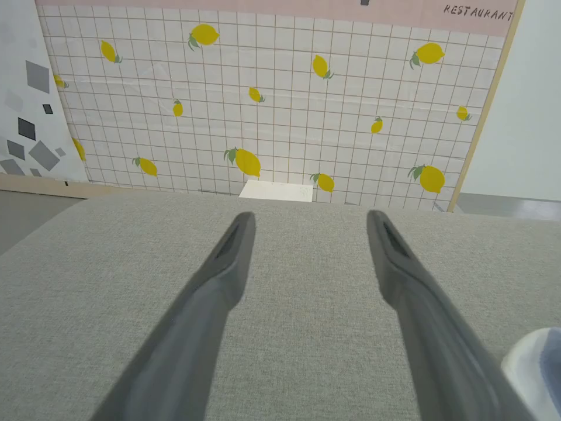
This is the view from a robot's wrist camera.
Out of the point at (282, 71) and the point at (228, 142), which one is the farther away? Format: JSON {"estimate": "point at (228, 142)"}
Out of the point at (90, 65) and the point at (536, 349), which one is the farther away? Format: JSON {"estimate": "point at (90, 65)"}
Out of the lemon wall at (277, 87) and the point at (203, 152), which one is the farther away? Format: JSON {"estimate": "point at (203, 152)"}
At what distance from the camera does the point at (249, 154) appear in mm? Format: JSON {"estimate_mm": 904}
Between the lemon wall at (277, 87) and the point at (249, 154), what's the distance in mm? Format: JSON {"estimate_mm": 221}
